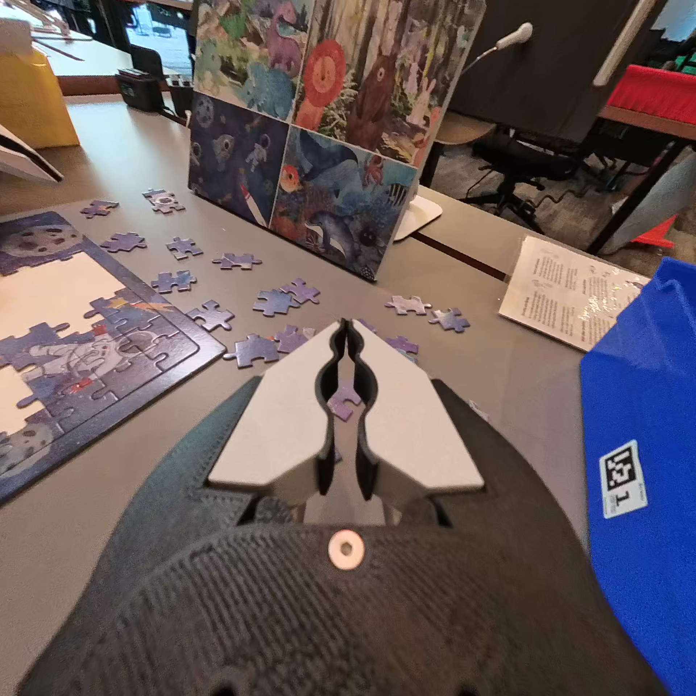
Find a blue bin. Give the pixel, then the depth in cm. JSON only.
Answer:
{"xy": [640, 376], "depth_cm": 18.5}

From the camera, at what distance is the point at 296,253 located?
0.340 m

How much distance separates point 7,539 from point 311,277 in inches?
10.78

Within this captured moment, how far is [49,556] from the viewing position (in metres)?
0.143

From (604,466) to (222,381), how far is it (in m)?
0.264

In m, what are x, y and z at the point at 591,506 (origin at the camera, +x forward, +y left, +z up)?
(0.183, -0.153, -0.099)

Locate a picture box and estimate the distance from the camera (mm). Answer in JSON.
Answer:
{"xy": [301, 150], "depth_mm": 311}

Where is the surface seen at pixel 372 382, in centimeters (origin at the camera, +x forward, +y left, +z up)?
(9.7, -0.8, -1.2)

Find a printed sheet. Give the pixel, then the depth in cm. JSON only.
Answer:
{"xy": [564, 297], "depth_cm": 34.2}

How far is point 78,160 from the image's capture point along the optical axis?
1.396 feet

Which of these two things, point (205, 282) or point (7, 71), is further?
point (7, 71)

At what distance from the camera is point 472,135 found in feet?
0.878

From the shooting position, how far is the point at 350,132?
0.926 feet

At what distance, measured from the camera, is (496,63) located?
0.785ft

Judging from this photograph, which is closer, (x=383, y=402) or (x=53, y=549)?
(x=383, y=402)

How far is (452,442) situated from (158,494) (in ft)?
0.222

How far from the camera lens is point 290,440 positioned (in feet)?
0.242

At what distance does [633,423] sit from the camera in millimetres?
177

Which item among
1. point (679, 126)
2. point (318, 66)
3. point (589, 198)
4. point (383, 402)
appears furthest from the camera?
point (589, 198)

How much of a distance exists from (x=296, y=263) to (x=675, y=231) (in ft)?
11.750
